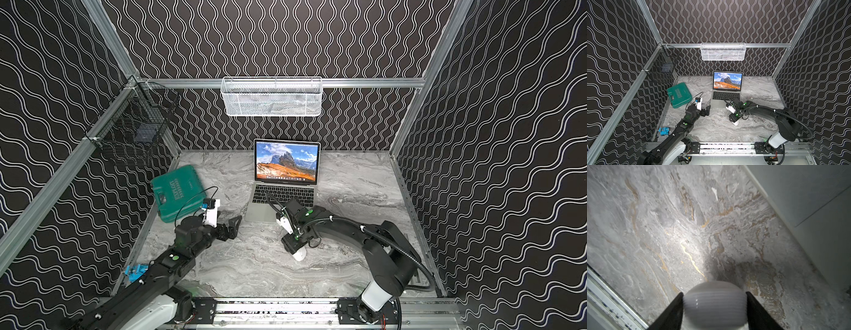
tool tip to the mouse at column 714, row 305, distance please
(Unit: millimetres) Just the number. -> 26
